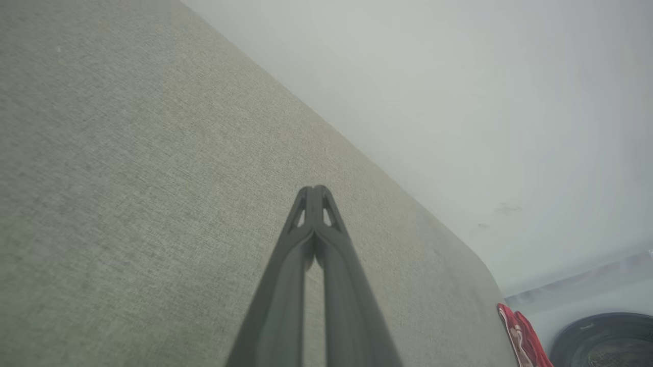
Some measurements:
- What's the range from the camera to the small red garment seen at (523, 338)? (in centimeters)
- 44.8 cm
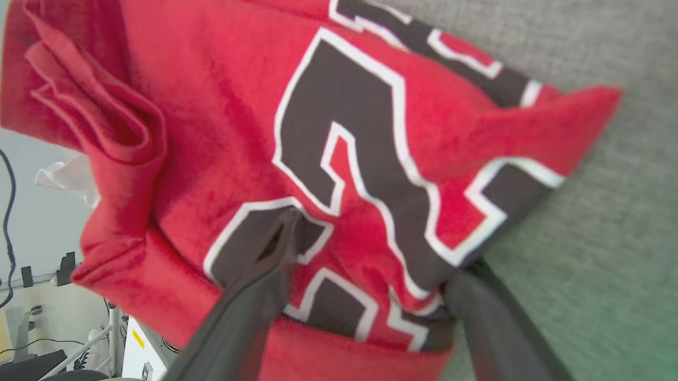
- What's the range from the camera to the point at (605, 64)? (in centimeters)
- 6.2 cm
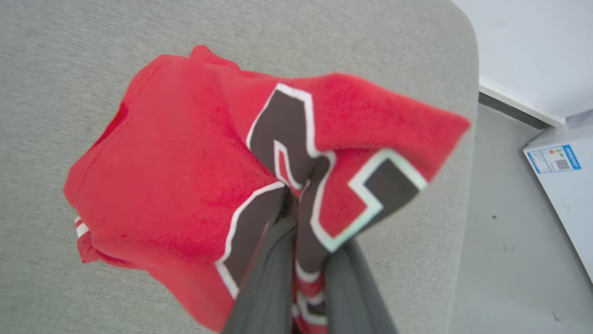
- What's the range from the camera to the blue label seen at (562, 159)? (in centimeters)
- 66.7 cm
